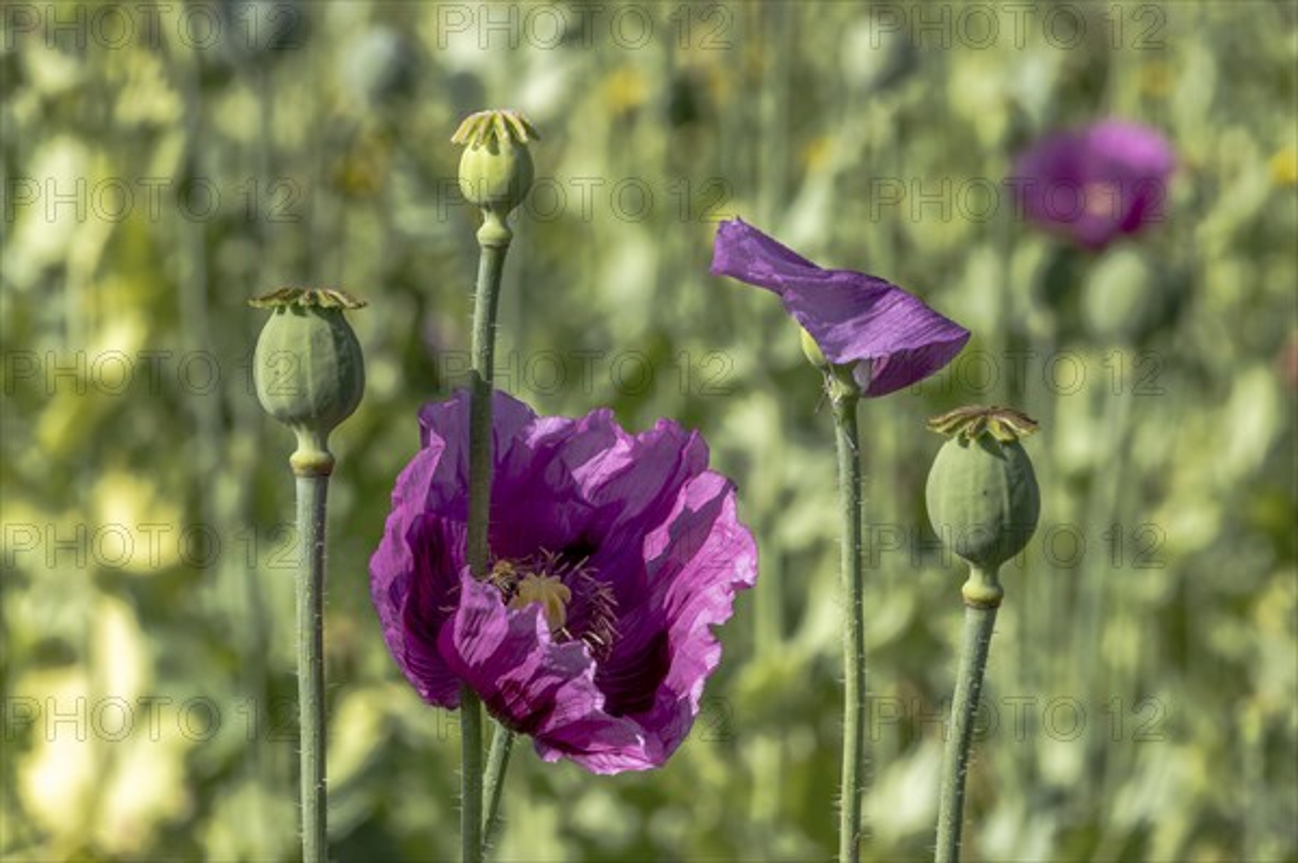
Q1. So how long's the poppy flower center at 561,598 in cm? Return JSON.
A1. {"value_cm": 3.6}

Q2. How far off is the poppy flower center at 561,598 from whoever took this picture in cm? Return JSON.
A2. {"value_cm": 77.3}

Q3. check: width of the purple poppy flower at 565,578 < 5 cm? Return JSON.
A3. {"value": false}

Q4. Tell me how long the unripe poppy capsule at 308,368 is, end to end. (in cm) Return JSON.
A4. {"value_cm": 4.3}

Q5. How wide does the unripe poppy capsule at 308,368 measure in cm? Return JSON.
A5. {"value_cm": 2.6}

